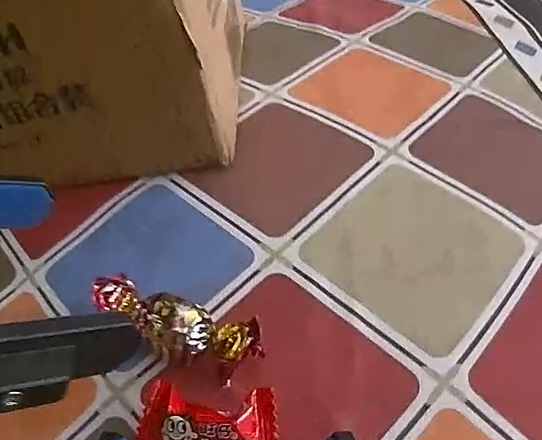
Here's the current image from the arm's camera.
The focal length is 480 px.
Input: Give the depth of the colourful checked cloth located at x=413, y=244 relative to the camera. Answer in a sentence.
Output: From the lens, the colourful checked cloth located at x=413, y=244 is about 17.3 cm away.
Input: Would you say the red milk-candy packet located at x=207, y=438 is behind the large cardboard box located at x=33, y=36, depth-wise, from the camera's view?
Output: no
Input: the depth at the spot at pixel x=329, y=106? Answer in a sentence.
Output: In camera coordinates, the spot at pixel x=329, y=106 has a depth of 23.7 cm.
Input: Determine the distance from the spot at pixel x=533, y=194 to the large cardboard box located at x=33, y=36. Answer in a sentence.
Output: The large cardboard box located at x=33, y=36 lies at a distance from the spot at pixel x=533, y=194 of about 20.7 cm.
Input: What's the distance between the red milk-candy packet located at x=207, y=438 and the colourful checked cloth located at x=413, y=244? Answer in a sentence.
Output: The actual distance between the red milk-candy packet located at x=207, y=438 and the colourful checked cloth located at x=413, y=244 is close to 10.2 cm.
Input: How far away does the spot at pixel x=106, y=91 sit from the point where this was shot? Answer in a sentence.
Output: In camera coordinates, the spot at pixel x=106, y=91 has a depth of 17.6 cm.
